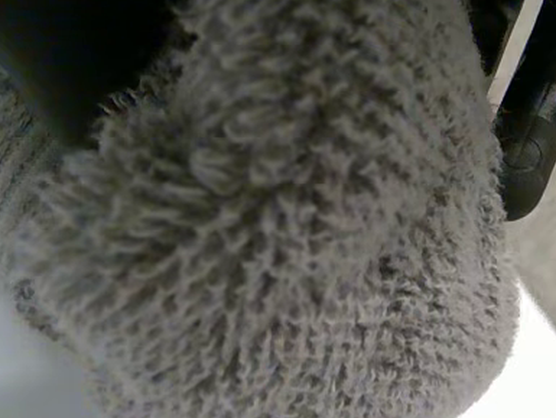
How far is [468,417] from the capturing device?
0.288m

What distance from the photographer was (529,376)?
0.392 metres

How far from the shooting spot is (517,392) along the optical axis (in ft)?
1.169

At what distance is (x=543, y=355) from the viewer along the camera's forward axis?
1.476 ft

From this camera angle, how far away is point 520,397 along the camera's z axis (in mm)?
355

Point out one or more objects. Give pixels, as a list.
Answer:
- grey cloth (278,222)

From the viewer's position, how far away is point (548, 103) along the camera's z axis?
4.80 inches
